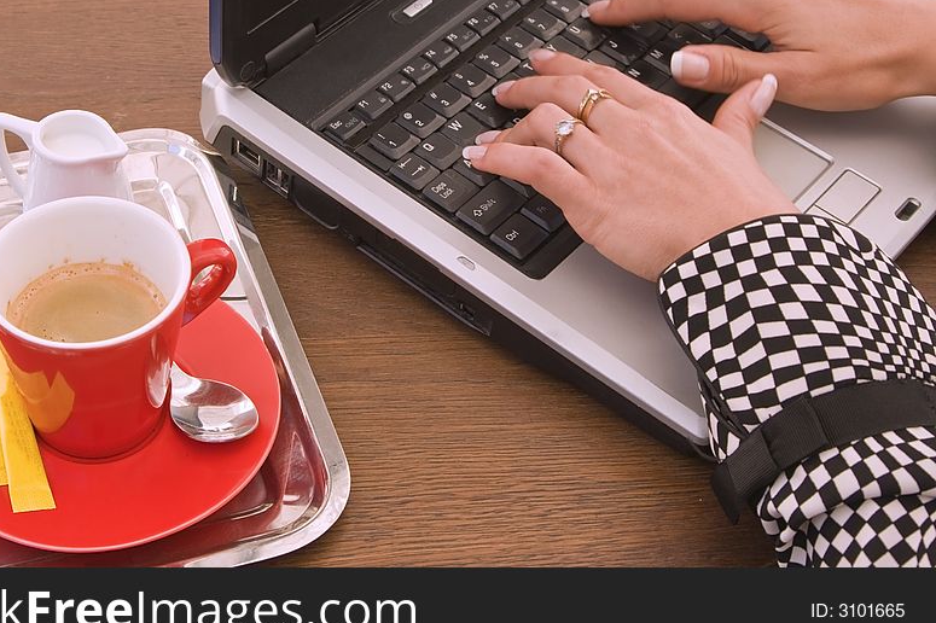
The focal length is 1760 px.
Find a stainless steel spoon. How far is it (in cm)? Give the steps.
Pixel: (210, 408)
Endpoints: (172, 391), (255, 428)
Span in pixels = sqrt((255 - 172)**2 + (428 - 391)**2) = 91 px
Actual span ~ 3.5 cm
Distance from the camera = focal length * actual span / span in pixels = 1760 * 3.5 / 91 = 67.7 cm
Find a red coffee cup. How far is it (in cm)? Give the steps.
Pixel: (115, 366)
Endpoints: (86, 455), (110, 199)
Span in pixels = sqrt((110 - 86)**2 + (455 - 199)**2) = 257 px
Actual span ~ 9.3 cm
Distance from the camera = focal length * actual span / span in pixels = 1760 * 9.3 / 257 = 63.7 cm
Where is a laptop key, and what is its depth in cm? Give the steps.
Pixel: (490, 207)
Endpoints: (463, 221), (518, 193)
Span in pixels = sqrt((518 - 463)**2 + (221 - 193)**2) = 62 px
Actual span ~ 2.6 cm
Distance from the camera = focal length * actual span / span in pixels = 1760 * 2.6 / 62 = 73.8 cm
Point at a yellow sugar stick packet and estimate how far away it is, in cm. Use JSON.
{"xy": [11, 424], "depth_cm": 65.8}
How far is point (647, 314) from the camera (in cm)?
72.1
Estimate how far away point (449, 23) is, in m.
0.819
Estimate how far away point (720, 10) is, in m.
0.828
